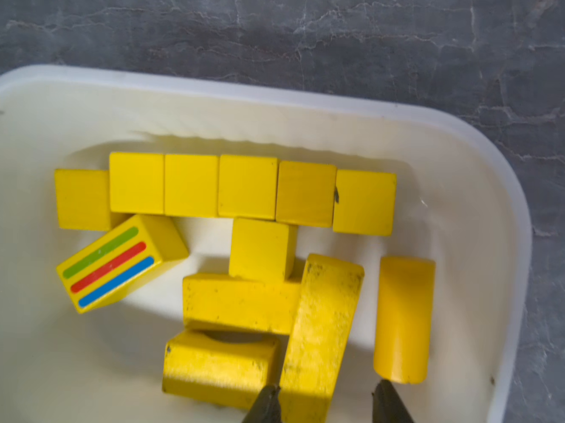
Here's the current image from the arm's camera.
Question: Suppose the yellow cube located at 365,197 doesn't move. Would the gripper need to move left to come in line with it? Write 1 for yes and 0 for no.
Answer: 0

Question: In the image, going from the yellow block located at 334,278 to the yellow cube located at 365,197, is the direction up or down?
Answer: up

